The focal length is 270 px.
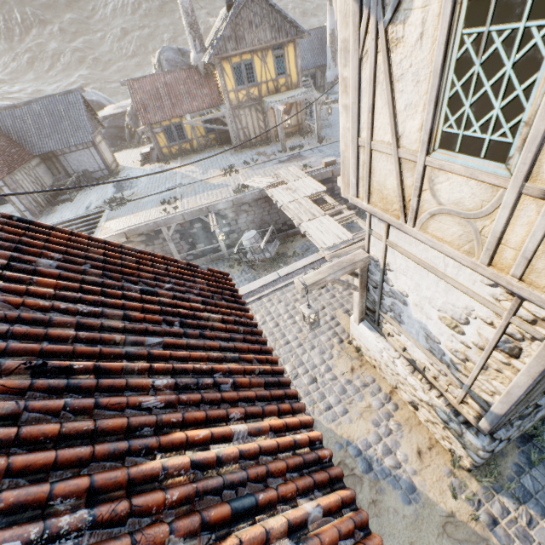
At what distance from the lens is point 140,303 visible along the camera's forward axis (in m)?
3.43

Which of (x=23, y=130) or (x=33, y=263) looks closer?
(x=33, y=263)

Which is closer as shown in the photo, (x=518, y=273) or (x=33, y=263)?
(x=518, y=273)

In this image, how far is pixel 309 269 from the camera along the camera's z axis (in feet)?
31.7

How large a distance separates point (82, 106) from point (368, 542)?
91.5 ft

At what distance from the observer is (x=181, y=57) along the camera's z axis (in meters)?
27.7

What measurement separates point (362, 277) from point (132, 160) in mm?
27460

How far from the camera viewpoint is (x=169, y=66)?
87.9 ft

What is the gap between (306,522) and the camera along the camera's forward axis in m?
2.19

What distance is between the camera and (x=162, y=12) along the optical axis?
74938 mm

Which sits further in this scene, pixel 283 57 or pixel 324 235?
pixel 283 57

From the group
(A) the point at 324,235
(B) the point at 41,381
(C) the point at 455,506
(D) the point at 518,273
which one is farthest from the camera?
(A) the point at 324,235

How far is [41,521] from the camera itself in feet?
4.81

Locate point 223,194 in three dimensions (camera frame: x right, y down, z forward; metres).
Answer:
(-2.87, -4.56, 15.95)

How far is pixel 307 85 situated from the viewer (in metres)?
23.1

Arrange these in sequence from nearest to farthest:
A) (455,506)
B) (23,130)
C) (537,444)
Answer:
1. (455,506)
2. (537,444)
3. (23,130)

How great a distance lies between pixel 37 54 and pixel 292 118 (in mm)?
83094

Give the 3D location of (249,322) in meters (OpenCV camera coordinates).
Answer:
(-0.36, 0.79, 4.30)

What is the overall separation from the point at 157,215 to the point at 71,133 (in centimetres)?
1214

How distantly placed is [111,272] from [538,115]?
15.1 ft

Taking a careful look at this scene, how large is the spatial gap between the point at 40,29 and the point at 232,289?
4297 inches

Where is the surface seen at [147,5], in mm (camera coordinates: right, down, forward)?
(-34422, -73660, 75188)

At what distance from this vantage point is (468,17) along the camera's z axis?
2230mm
